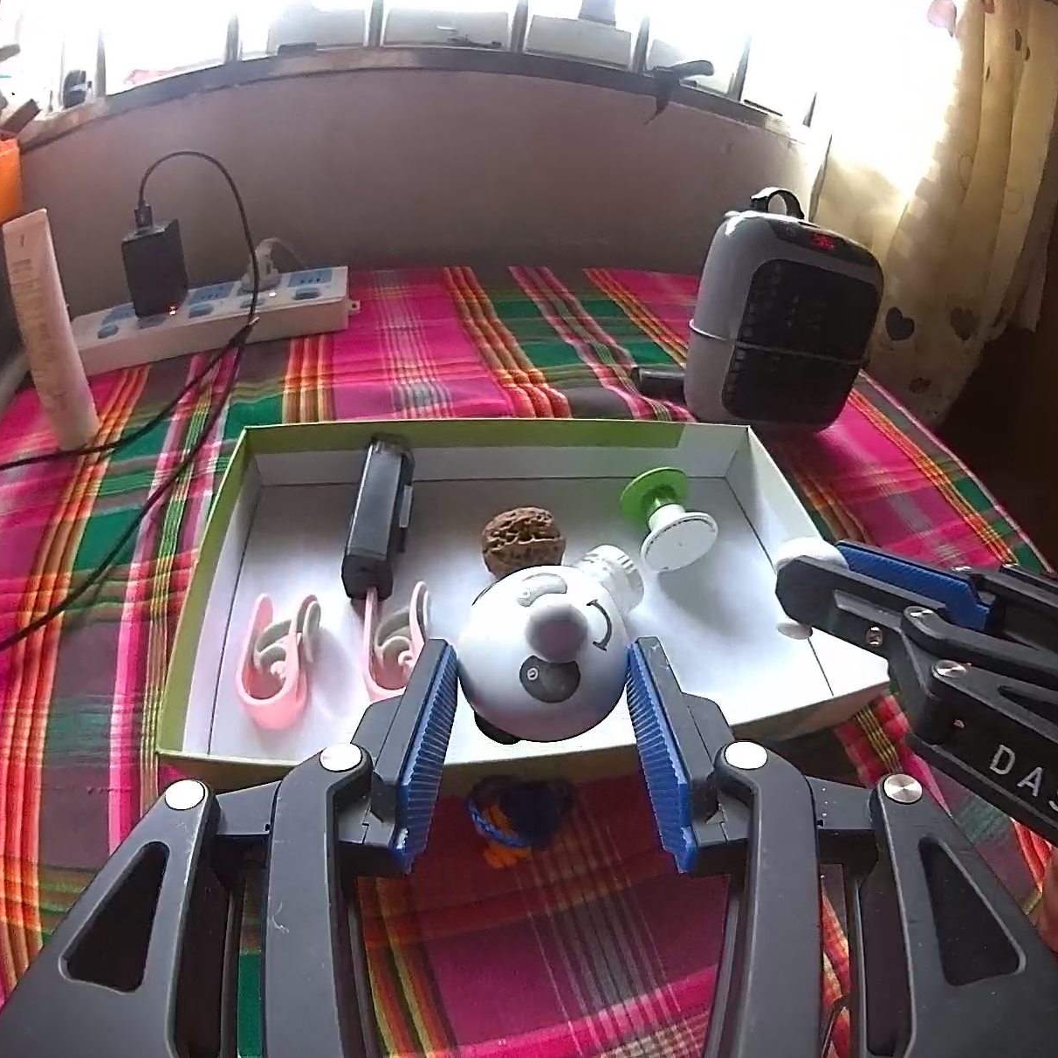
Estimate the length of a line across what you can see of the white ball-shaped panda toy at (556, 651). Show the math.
True span: about 4.0 cm
Endpoints: (532, 568), (581, 733)
Apparent span = sqrt((581 - 532)^2 + (733 - 568)^2) = 172 px
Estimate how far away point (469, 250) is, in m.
0.496
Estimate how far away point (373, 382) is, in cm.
30.2
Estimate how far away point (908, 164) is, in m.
0.467
